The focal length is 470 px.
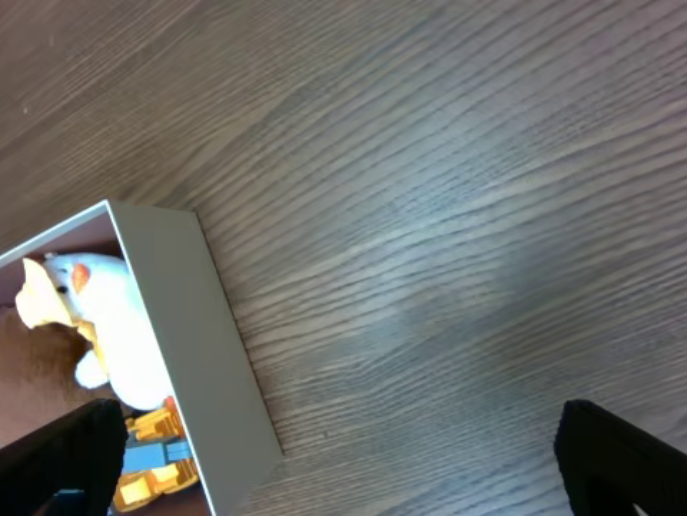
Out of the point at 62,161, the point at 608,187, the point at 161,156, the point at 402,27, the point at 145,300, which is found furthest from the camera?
the point at 62,161

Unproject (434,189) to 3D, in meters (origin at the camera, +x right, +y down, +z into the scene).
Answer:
(0.059, -0.045, 0.306)

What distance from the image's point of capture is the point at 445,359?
0.998 feet

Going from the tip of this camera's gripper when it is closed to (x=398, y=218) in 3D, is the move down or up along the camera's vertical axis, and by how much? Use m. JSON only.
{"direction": "up", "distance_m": 0.061}

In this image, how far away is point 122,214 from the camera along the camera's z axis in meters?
0.27

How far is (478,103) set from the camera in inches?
11.76

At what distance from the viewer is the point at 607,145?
279 mm

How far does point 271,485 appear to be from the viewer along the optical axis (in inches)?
13.24

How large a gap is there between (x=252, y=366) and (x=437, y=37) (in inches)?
10.26

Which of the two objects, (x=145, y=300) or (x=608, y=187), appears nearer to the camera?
(x=145, y=300)

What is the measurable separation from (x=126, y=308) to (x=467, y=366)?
0.22m

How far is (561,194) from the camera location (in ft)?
0.94

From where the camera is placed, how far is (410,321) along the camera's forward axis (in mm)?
310

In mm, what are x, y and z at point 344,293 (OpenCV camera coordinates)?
(0, 24, 322)

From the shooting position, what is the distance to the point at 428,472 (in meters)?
0.31

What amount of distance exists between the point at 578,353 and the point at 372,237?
0.480ft

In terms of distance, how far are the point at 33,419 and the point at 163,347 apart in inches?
4.95

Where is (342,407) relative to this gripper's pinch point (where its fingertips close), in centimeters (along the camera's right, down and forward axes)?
(0.2, 6.9, 22.7)

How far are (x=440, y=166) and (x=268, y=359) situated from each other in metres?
0.18

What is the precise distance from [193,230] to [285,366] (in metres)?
0.12

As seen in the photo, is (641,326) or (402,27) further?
(402,27)

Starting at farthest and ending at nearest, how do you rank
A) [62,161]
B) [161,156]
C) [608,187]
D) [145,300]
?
[62,161]
[161,156]
[608,187]
[145,300]

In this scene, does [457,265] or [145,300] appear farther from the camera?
[457,265]

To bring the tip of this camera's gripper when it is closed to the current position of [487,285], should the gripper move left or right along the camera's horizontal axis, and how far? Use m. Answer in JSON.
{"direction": "right", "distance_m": 0.094}

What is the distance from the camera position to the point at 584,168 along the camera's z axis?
0.28 metres

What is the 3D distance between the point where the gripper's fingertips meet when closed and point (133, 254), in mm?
211

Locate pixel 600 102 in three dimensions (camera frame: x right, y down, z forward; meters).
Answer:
(0.154, -0.093, 0.280)
